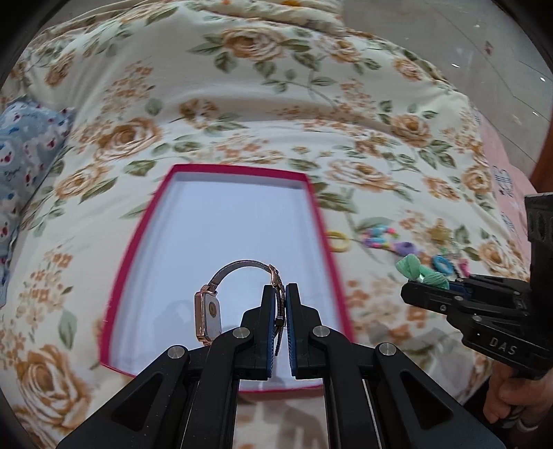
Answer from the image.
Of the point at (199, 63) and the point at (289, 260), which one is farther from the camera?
The point at (199, 63)
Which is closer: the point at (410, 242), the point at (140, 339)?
The point at (140, 339)
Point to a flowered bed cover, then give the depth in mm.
(242, 86), 431 millimeters
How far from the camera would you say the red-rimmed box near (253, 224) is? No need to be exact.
268 millimeters
